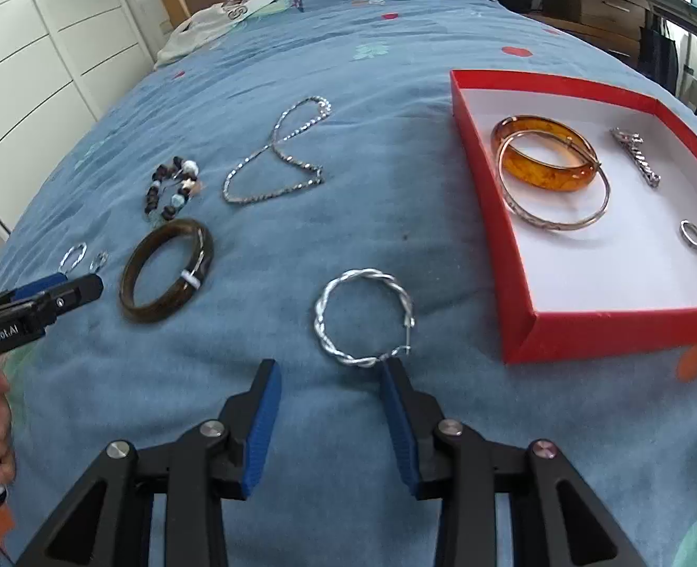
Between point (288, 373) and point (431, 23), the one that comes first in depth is point (288, 373).
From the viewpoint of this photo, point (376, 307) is 0.130 m away.
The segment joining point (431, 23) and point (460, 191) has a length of 0.517 m.
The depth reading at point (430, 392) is 0.106 m.
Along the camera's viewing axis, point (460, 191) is 0.154 m out.
